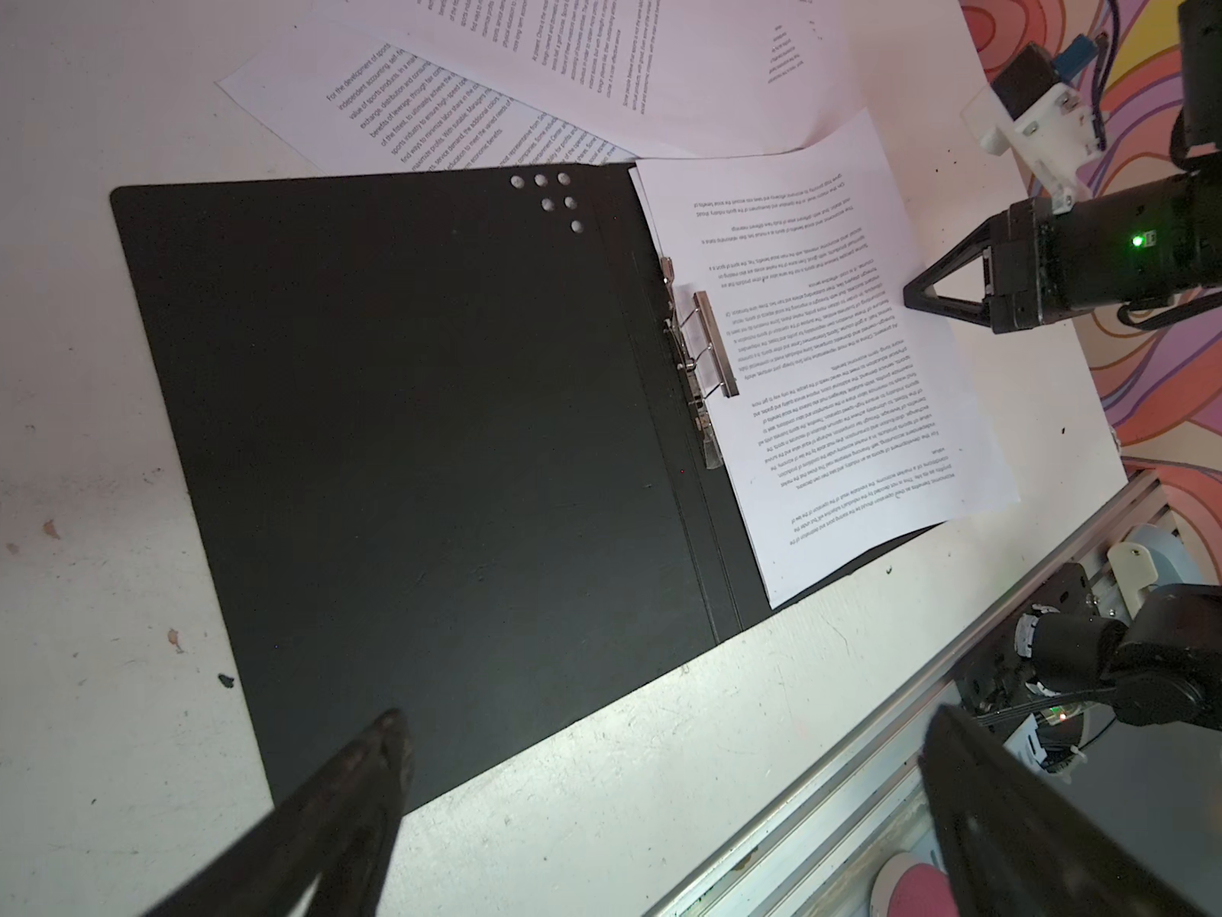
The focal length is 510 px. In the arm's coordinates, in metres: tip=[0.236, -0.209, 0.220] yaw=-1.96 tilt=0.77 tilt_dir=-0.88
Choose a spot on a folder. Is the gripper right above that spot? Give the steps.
Folder: at (401, 437)
Spot straight below the gripper: (497, 624)
Gap right in the image ≈ -0.055 m
Gap up in the image ≈ 0.092 m
Image right, in the arm's axes = (cos(yaw), sin(yaw)) = (cos(-1.96), sin(-1.96)) = (-0.379, -0.925)
Image up, in the arm's axes = (-sin(yaw), cos(yaw)) = (0.925, -0.379)
Move = gap right × image right + gap up × image up = -0.055 × (-0.379, -0.925) + 0.092 × (0.925, -0.379) = (0.106, 0.016) m
New position = tip + move = (0.236, -0.209) + (0.106, 0.016) = (0.342, -0.193) m
Length of the move = √(0.106² + 0.016²) = 0.107 m
Lined up (within 0.02 m)? 0.107 ≥ 0.02, so no
